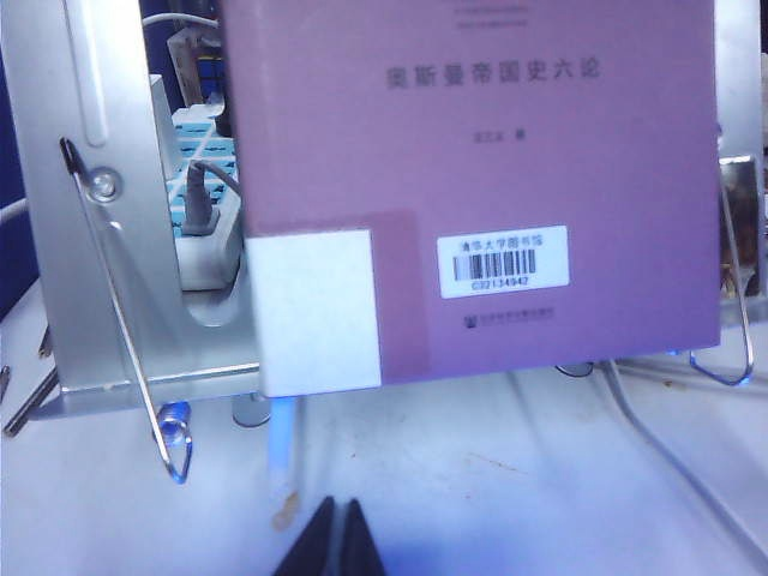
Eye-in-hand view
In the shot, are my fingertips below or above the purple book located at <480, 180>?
Below.
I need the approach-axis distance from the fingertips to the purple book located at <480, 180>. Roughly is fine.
Roughly 9 cm.
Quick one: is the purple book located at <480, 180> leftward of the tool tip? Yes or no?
No.
